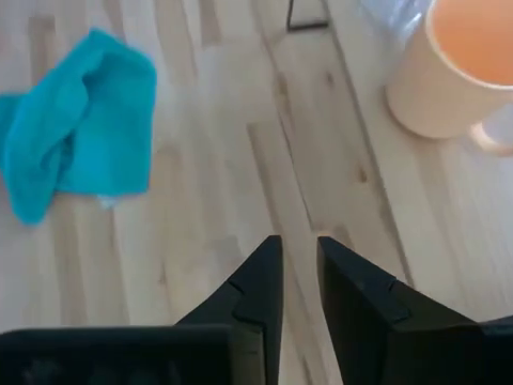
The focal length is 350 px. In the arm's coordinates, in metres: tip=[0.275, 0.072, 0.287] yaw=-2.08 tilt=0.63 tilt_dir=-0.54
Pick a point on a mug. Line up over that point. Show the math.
Mug: pixel (482, 49)
Going straight down, the gripper lands at: (279, 277)
Offset right in the picture ≈ 0.141 m
Offset up in the picture ≈ 0.153 m
Picture right, in the arm's axes = (cos(yaw), sin(yaw)) = (cos(-2.08), sin(-2.08)) = (-0.487, -0.873)
Picture up, in the arm's axes = (-sin(yaw), cos(yaw)) = (0.873, -0.487)
Move = offset right × picture right + offset up × picture up = 0.141 × (-0.487, -0.873) + 0.153 × (0.873, -0.487) = (0.065, -0.198) m
Goal = tip + move = (0.275, 0.072) + (0.065, -0.198) = (0.340, -0.126) m
Distance to move = √(0.065² + (-0.198)²) = 0.208 m
Lined up to begin with (within 0.02 m)? 0.208 ≥ 0.02, so no
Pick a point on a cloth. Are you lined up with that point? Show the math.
Cloth: pixel (61, 134)
Going straight down, the gripper lands at: (279, 277)
Offset right in the picture ≈ -0.255 m
Offset up in the picture ≈ 0.160 m
Picture right, in the arm's axes = (cos(yaw), sin(yaw)) = (cos(-2.08), sin(-2.08)) = (-0.487, -0.873)
Picture up, in the arm's axes = (-sin(yaw), cos(yaw)) = (0.873, -0.487)
Move = offset right × picture right + offset up × picture up = -0.255 × (-0.487, -0.873) + 0.160 × (0.873, -0.487) = (0.264, 0.145) m
Goal = tip + move = (0.275, 0.072) + (0.264, 0.145) = (0.539, 0.217) m
Distance to move = √(0.264² + 0.145²) = 0.301 m
Lined up (within 0.02 m)? 0.301 ≥ 0.02, so no
